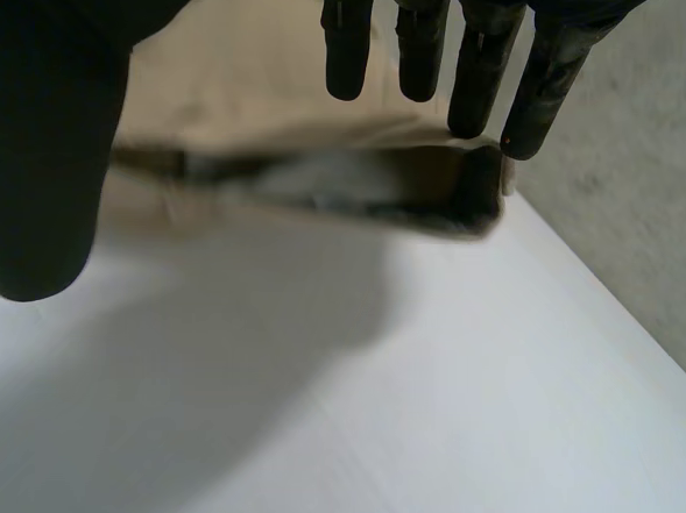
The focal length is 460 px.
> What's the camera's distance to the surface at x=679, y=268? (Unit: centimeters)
~56.2cm
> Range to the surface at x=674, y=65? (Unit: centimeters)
~52.9cm
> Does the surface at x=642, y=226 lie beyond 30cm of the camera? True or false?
true
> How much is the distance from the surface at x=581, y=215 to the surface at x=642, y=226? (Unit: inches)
~2.7in
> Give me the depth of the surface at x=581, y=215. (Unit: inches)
~24.0in
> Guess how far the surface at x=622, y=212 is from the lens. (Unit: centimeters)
~58.4cm
